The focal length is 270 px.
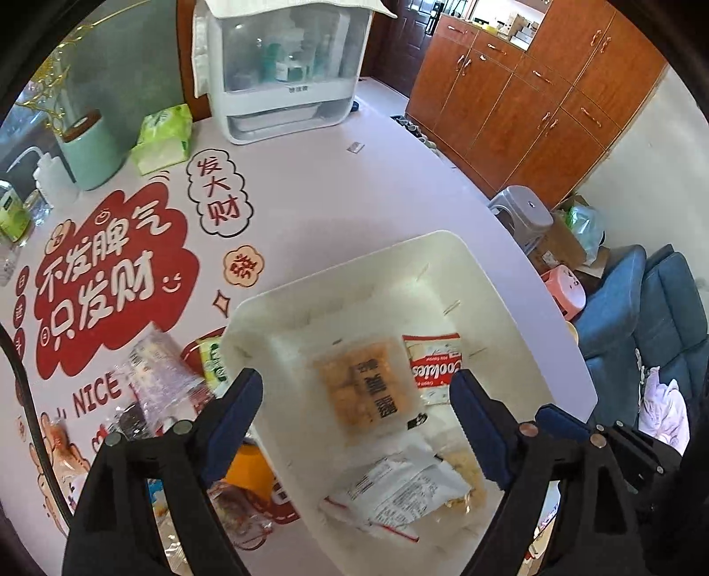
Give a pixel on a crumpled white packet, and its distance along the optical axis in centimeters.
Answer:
(399, 487), 18.5 centimeters

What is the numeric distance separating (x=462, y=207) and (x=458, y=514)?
0.447m

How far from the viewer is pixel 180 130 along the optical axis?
0.314 metres

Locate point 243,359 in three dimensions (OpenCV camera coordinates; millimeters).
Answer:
(-100, 54, 232)

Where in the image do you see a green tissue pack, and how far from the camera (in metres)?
(163, 136), 0.297 metres

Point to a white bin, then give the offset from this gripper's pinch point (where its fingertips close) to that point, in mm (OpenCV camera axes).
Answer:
(483, 282), offset (130, -52, 118)

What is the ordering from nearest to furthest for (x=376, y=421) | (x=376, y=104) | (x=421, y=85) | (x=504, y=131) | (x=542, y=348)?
(x=376, y=421), (x=542, y=348), (x=504, y=131), (x=421, y=85), (x=376, y=104)

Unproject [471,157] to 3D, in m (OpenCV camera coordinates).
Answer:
(0.817, -0.978, 1.560)

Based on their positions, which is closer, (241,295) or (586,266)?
(241,295)

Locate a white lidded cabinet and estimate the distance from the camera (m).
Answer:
(284, 76), 0.303 m

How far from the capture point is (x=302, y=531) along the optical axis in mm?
191

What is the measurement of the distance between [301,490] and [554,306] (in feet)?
1.478

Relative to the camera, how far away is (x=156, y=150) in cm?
30.8

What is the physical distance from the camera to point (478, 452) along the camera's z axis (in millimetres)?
75

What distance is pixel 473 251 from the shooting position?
376 millimetres

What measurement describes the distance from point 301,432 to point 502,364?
0.713ft

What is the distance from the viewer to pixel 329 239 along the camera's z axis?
0.335 m

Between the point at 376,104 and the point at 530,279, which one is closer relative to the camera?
the point at 530,279

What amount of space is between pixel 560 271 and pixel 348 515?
4.697 ft

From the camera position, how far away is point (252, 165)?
37.2 centimetres

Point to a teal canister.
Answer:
[91,150]

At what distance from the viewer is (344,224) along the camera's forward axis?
1.147ft
